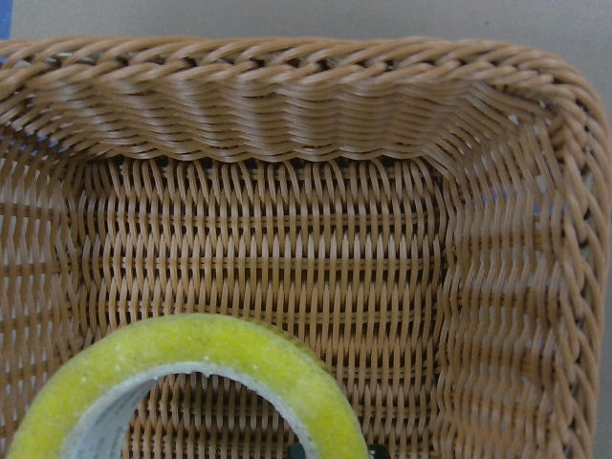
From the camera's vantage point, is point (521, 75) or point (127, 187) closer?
point (521, 75)

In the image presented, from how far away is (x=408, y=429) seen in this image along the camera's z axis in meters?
0.206

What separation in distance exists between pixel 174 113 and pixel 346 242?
9.2 cm

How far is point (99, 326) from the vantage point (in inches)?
8.36

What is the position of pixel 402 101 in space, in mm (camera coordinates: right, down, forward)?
(35, -47, 161)

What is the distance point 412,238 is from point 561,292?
68 mm

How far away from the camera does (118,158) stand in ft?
0.685

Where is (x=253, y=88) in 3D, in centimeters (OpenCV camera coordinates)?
(-1.8, -5.0, 15.7)

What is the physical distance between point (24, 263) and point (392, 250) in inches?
6.30

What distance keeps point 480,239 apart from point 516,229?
0.019 metres

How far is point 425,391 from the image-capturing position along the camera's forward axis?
8.16 inches

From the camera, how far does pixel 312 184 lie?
20.5 centimetres

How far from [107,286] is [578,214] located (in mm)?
197

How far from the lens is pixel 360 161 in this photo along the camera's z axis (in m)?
0.204

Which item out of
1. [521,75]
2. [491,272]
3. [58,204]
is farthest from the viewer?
[58,204]

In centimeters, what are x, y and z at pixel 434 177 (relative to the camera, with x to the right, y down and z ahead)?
(5.9, -2.5, 20.5)

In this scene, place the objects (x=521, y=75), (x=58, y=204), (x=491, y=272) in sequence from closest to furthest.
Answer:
(x=521, y=75) → (x=491, y=272) → (x=58, y=204)

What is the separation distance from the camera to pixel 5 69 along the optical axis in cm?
15.5

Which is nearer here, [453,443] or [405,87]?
[405,87]

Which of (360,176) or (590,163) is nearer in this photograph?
(590,163)

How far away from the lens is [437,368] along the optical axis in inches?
8.22

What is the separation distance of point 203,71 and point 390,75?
63 millimetres

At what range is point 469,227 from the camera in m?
0.191
